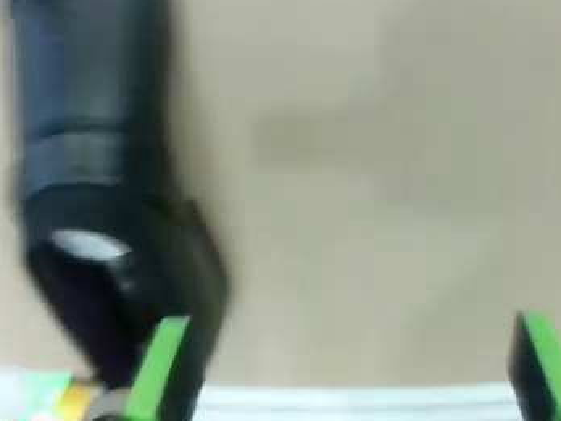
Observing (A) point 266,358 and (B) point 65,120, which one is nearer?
(B) point 65,120

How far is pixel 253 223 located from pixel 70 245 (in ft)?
0.381

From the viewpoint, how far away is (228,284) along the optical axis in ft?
1.100

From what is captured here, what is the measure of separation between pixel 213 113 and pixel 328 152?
0.061m

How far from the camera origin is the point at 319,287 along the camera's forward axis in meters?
0.329

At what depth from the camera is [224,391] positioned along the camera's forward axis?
1.848ft

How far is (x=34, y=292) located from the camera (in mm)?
366

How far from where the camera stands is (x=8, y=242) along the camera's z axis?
1.152 feet

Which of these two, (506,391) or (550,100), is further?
(506,391)

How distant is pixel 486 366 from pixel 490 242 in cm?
8.9

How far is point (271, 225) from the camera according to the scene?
0.315 metres

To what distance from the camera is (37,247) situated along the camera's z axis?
0.229 metres

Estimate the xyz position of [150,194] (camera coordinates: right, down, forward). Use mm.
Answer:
(-53, -6, 236)

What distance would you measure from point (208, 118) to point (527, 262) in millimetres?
188

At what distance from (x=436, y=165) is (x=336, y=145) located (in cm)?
5.1

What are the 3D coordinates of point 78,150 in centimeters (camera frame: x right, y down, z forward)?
(-8.0, -2.2, 22.0)

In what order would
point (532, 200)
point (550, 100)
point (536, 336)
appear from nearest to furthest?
1. point (536, 336)
2. point (550, 100)
3. point (532, 200)

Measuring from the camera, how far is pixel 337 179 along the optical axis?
0.976ft

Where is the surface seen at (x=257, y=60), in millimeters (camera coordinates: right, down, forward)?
(-12, -71, 275)

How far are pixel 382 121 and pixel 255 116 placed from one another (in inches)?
2.48

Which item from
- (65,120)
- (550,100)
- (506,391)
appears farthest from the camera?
(506,391)

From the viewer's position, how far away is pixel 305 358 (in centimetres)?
35.4

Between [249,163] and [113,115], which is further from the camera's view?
[249,163]
